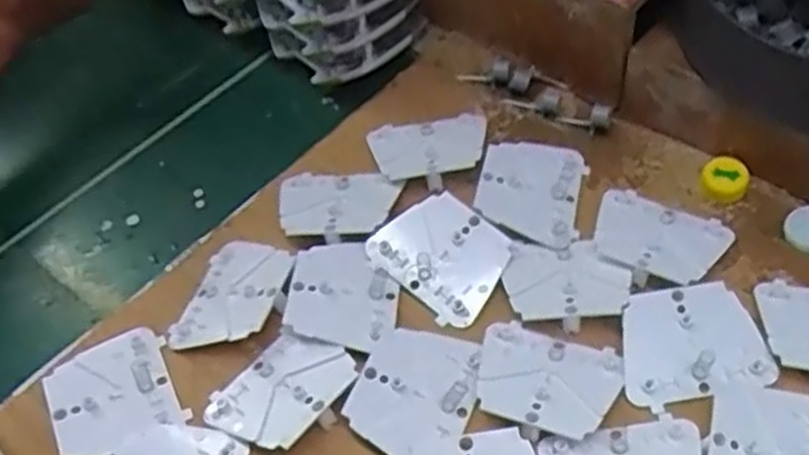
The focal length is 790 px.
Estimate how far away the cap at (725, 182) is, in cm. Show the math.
Edges: (700, 179), (750, 179)
Physical size ≈ 3.4 cm
Size in the image = 750 - 700 = 50 px
Distance = focal length × physical size / size in the image = 790 × 3.4 / 50 = 53.7 cm
